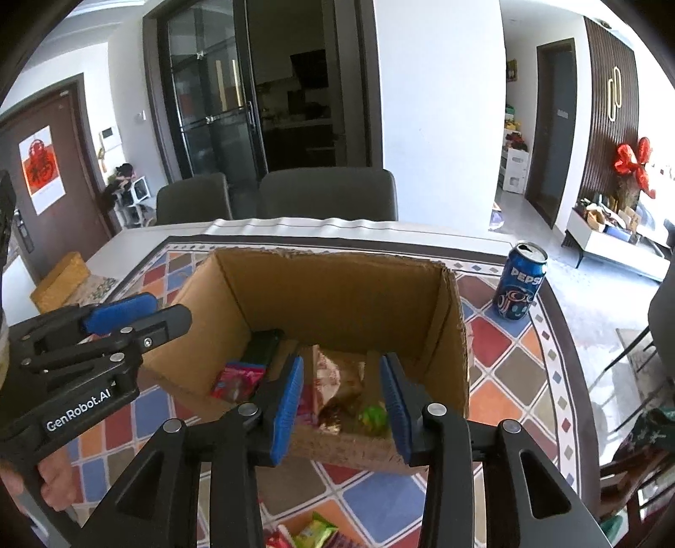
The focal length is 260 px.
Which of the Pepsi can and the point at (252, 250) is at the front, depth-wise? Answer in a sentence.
In this photo, of the Pepsi can and the point at (252, 250), the one closer to the camera is the point at (252, 250).
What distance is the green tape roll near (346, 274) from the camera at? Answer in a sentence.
I can't tell, because I don't see any green tape roll.
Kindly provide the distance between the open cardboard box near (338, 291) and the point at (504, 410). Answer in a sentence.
From the open cardboard box near (338, 291) to the point at (504, 410) it is 9.5 inches.
